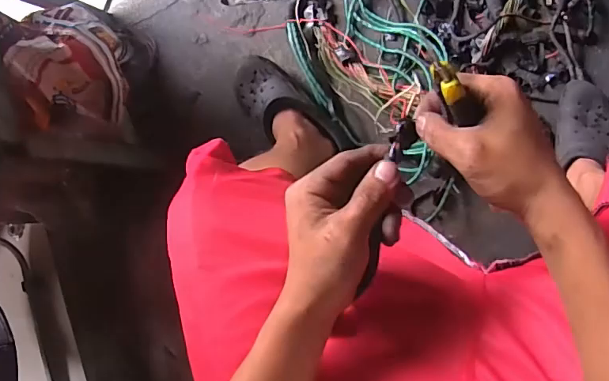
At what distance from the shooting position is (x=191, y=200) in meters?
0.455

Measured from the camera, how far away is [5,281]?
3.398ft

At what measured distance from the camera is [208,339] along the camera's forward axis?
0.394 metres

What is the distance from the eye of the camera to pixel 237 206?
0.447 metres

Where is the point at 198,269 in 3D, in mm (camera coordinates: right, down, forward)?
(-92, 69, 416)

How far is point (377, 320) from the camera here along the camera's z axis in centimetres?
39.3

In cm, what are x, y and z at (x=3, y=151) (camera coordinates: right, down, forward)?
(-43.0, -7.6, 62.2)

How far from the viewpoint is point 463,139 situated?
28.2 centimetres

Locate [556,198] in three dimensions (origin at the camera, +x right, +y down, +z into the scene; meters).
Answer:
(0.152, -0.004, 0.265)

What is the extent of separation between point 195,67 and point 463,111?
803 mm

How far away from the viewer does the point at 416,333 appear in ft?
1.229

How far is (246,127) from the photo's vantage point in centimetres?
94.1

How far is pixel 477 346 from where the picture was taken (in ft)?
1.134
